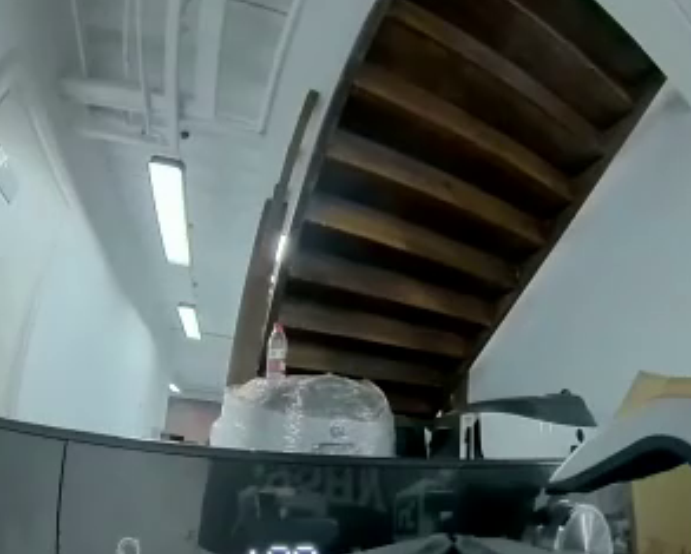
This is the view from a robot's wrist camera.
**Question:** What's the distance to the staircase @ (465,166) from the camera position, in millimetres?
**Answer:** Somewhere near 1546 mm.

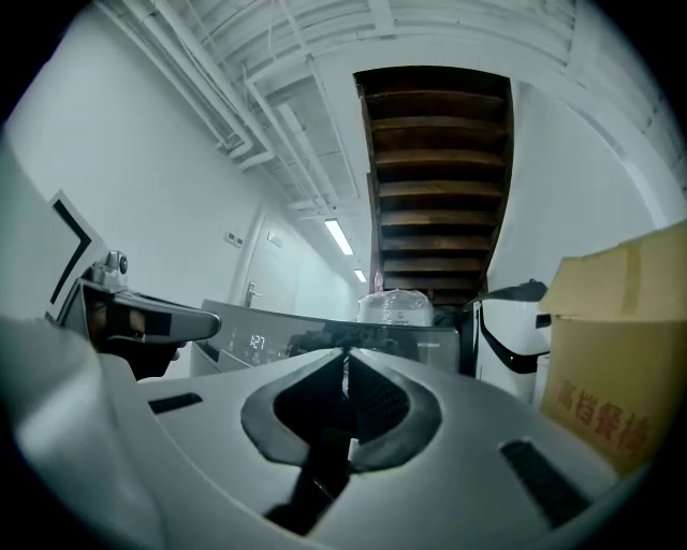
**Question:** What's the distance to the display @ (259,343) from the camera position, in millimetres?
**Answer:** Somewhere near 226 mm.

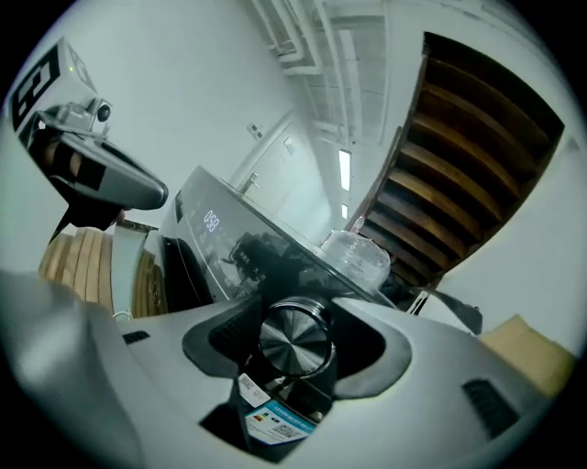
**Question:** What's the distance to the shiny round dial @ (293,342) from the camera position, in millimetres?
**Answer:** Somewhere near 81 mm.

